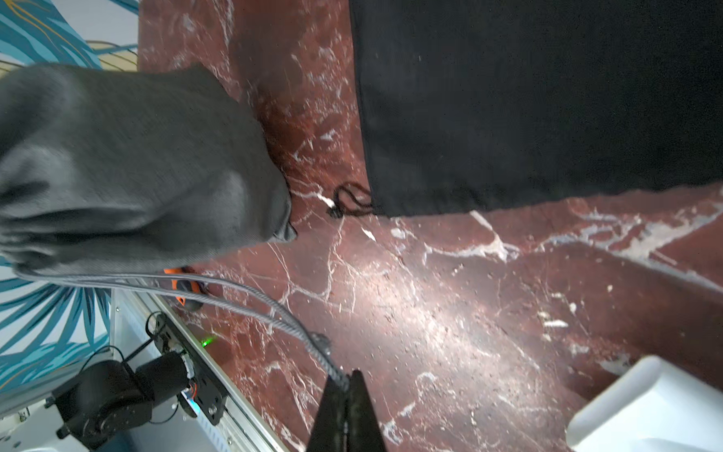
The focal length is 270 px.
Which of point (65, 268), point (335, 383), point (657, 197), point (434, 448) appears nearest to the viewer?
point (335, 383)

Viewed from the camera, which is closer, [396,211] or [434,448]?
[396,211]

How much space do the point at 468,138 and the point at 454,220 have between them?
55 millimetres

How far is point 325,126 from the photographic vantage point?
25.4cm

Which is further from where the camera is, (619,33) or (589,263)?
(589,263)

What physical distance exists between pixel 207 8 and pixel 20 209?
0.300 m

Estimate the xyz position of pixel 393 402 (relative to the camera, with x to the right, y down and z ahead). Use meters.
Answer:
(0.029, 0.153, 0.257)

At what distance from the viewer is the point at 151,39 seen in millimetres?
384

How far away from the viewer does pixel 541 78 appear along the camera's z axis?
0.545 feet

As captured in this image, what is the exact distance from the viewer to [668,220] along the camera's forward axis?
15.7 centimetres

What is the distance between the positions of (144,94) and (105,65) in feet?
1.423

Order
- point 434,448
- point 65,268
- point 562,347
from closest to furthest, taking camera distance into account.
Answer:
1. point 65,268
2. point 562,347
3. point 434,448

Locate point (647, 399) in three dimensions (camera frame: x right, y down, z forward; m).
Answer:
(0.130, 0.074, 0.135)

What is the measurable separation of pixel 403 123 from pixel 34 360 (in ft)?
2.758

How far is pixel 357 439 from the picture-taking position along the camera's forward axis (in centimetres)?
6.5

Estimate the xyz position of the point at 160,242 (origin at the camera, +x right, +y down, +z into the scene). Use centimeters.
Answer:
(-13.6, 1.1, 17.6)

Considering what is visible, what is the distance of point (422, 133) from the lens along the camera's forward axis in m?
0.201

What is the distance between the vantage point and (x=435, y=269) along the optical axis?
0.222 meters

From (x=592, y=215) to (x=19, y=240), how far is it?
1.032 feet

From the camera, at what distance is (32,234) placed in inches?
5.23

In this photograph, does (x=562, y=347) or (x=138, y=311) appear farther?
(x=138, y=311)

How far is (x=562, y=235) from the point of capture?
18.0 cm

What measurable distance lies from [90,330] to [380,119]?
0.801m
